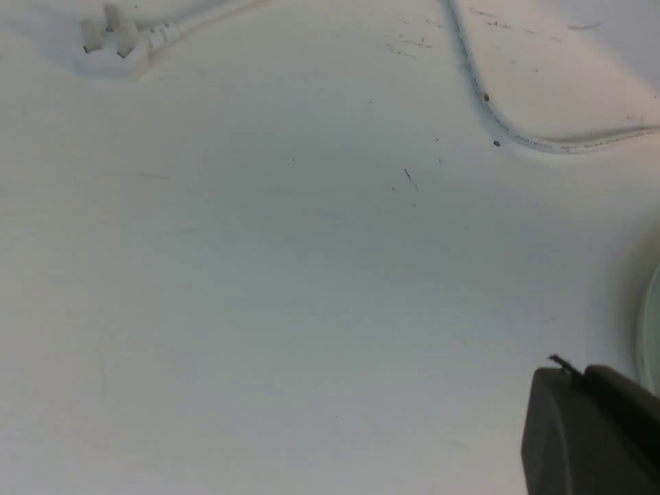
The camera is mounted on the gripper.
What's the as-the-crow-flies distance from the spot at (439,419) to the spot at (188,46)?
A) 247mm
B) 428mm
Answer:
A) 247mm
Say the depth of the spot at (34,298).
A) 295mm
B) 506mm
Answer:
A) 295mm
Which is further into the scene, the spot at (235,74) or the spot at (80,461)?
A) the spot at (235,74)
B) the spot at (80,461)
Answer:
A) the spot at (235,74)
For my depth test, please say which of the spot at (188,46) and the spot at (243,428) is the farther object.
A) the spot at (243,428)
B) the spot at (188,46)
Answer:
B) the spot at (188,46)
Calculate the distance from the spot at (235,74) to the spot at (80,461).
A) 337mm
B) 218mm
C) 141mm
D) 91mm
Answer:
B) 218mm
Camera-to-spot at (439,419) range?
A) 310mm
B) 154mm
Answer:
A) 310mm
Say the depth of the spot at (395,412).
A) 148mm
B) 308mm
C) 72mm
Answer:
B) 308mm
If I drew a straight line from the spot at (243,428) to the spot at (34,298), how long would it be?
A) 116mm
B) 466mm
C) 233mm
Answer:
A) 116mm
